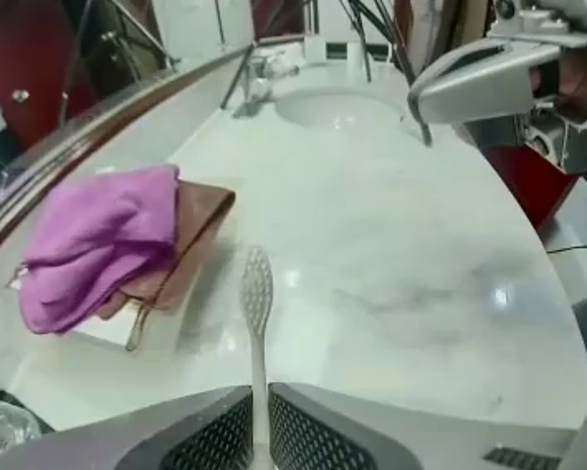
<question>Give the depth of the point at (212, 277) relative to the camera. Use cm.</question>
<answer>24.5 cm</answer>
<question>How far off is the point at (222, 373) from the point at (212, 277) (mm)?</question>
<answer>101 mm</answer>
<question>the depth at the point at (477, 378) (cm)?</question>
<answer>16.8 cm</answer>
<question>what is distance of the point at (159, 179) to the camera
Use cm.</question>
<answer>18.9 cm</answer>
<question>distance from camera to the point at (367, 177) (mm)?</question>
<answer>367 mm</answer>
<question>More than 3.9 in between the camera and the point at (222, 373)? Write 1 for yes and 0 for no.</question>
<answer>1</answer>
